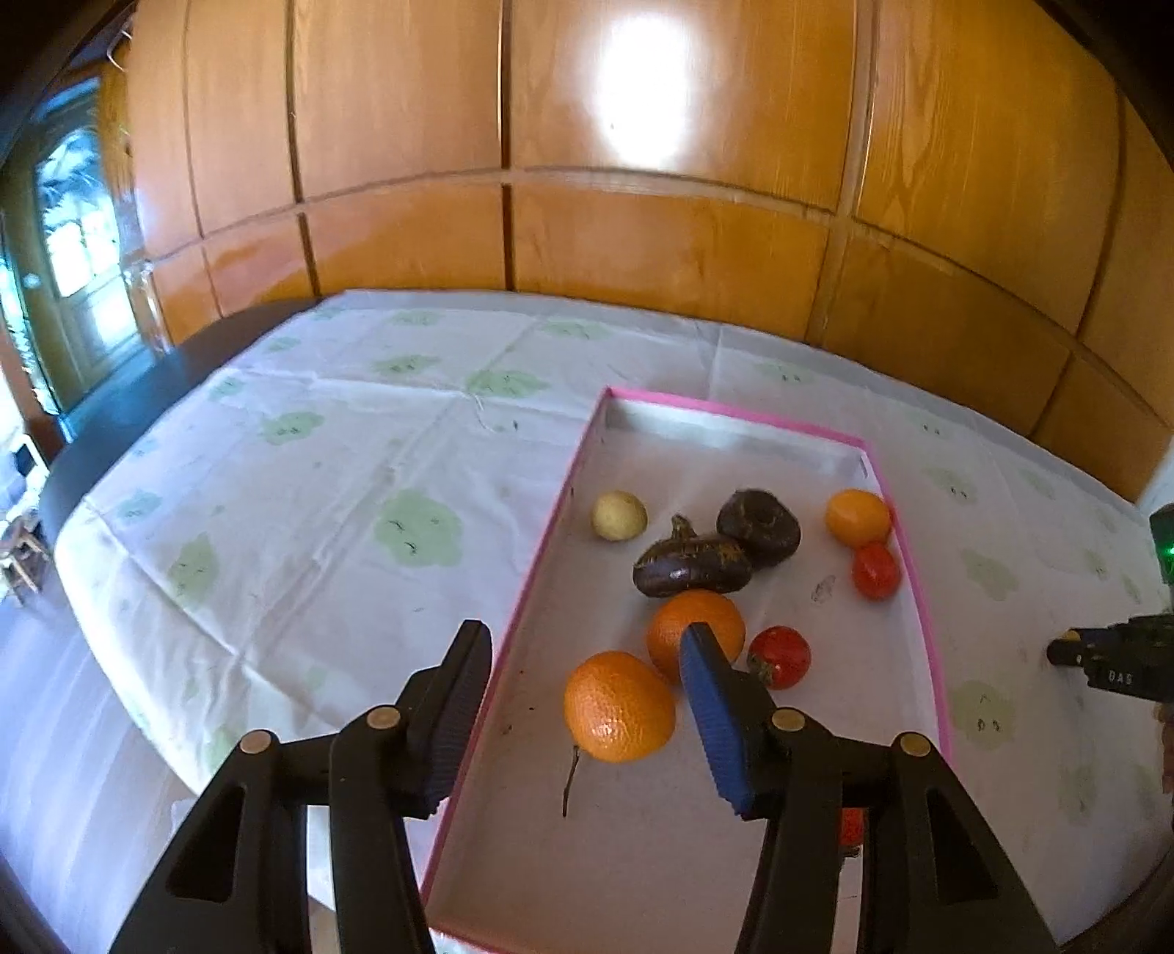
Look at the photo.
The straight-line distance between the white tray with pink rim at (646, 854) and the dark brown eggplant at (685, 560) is 119 mm.
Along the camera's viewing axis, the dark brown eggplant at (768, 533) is 212 mm out.
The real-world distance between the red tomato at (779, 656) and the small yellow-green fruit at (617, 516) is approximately 102 mm.
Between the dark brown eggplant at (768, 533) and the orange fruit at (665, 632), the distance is 85 mm.
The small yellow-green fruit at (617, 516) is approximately 28 mm in width.
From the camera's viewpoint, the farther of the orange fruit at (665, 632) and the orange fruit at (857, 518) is the orange fruit at (857, 518).
